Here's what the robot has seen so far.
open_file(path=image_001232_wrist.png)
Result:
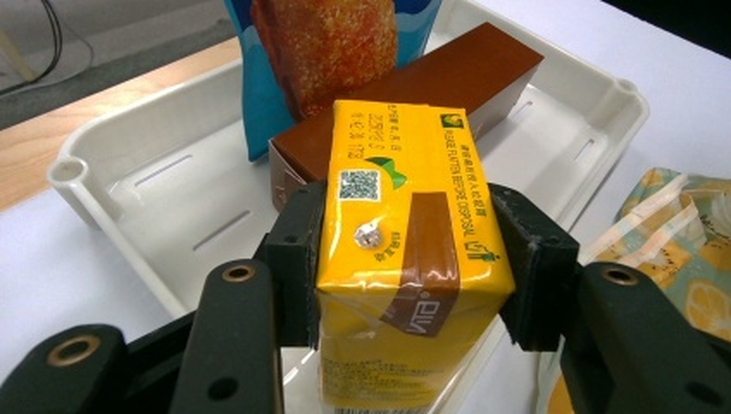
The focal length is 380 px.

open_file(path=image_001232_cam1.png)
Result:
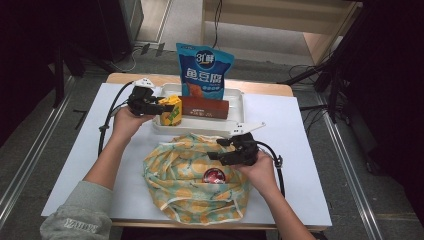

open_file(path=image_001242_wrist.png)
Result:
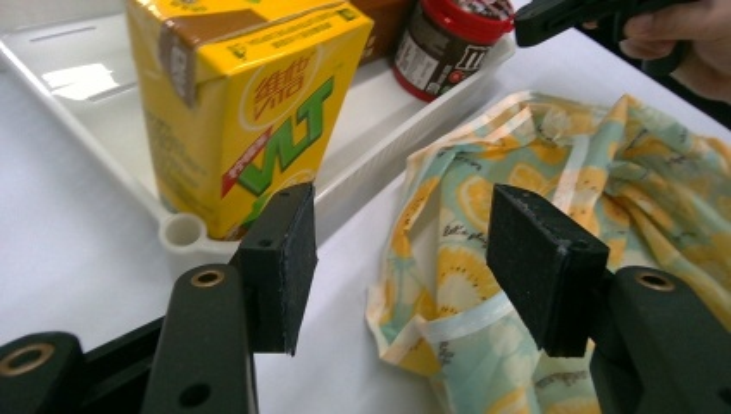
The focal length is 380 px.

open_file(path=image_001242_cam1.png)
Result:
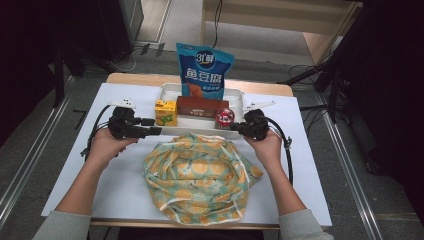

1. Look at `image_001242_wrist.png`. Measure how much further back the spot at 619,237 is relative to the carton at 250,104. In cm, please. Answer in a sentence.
It's 16.3 cm farther away.
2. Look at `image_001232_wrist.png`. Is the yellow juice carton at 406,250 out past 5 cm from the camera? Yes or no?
Yes
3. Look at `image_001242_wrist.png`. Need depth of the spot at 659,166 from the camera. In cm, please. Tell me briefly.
Close to 27.2 cm.
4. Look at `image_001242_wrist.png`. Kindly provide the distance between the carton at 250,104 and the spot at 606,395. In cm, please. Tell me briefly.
Close to 10.9 cm.
